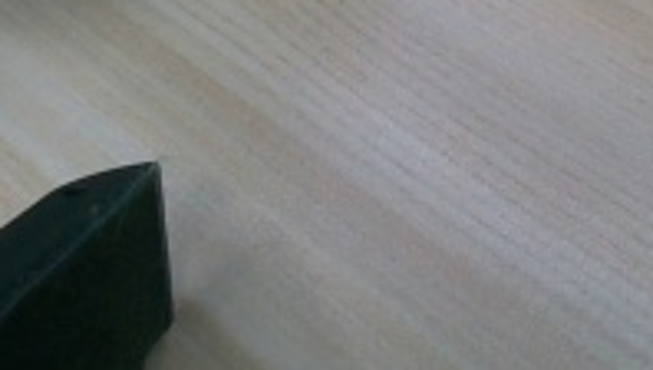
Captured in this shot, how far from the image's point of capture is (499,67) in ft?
0.376

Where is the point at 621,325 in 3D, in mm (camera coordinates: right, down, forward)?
(41, 20, 96)

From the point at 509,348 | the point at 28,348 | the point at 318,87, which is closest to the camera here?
the point at 28,348

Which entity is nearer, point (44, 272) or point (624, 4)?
point (44, 272)

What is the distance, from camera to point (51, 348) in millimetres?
66

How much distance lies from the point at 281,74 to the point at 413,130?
0.024 metres

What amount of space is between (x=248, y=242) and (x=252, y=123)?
20 mm

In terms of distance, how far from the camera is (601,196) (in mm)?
104

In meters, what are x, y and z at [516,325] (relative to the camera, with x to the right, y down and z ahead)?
(0.027, 0.020, 0.099)

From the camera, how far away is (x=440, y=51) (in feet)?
0.385

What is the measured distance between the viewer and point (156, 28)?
0.415 ft

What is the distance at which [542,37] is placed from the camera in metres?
0.116

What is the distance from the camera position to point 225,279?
0.107 m

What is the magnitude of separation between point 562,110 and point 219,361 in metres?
0.063

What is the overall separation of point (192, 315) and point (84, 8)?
0.059m

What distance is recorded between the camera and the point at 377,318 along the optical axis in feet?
0.335

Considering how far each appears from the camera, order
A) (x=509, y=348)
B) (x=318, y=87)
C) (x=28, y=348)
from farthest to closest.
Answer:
(x=318, y=87) > (x=509, y=348) > (x=28, y=348)

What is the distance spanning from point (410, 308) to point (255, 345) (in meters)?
0.022

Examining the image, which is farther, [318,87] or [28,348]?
[318,87]

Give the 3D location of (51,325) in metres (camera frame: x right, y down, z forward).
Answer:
(-0.023, 0.012, 0.065)

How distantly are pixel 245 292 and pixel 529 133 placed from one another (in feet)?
0.160

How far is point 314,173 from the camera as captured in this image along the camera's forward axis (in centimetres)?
11.2

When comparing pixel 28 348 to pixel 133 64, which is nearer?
pixel 28 348
